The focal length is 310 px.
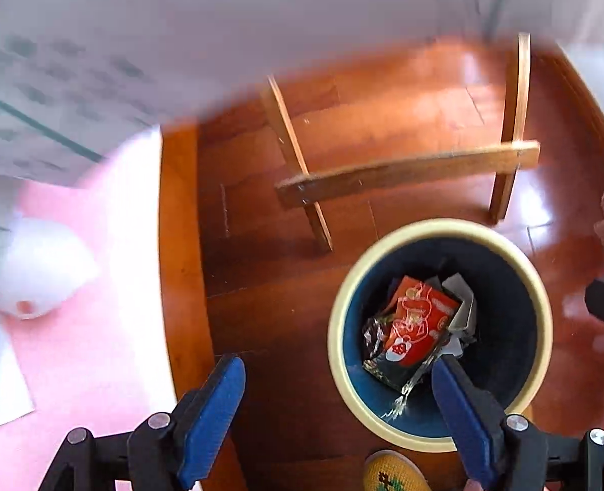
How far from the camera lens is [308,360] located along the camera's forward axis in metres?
0.55

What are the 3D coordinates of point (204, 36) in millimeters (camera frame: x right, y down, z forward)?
(-28, -59, 69)

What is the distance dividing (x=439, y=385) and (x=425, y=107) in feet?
2.22

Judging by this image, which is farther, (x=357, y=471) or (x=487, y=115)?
(x=487, y=115)

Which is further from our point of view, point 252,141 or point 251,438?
point 252,141

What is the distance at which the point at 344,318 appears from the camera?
312 millimetres

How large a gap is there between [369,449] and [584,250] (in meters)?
0.61

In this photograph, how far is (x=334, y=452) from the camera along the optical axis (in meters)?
0.49

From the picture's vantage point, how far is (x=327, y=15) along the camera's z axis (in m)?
0.07

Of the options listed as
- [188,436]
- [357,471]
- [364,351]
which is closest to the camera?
[188,436]

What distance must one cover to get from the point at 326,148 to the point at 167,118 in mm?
574

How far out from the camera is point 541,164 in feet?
1.70

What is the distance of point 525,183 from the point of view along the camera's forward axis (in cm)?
51.9

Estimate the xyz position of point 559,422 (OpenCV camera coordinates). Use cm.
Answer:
(51.9, 34.7, 38.6)

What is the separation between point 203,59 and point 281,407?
58.6cm

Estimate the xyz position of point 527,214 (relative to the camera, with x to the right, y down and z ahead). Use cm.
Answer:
(44.8, -7.5, 50.4)

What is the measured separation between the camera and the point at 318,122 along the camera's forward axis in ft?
2.19

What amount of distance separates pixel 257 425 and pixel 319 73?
0.82 m

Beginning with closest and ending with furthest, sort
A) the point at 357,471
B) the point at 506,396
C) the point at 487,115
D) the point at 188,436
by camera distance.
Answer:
the point at 188,436 < the point at 506,396 < the point at 357,471 < the point at 487,115

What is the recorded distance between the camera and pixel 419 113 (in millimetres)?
615

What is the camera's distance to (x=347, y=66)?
69.1 centimetres

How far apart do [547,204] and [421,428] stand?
1.760 ft

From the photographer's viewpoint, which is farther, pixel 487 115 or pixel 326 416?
pixel 487 115
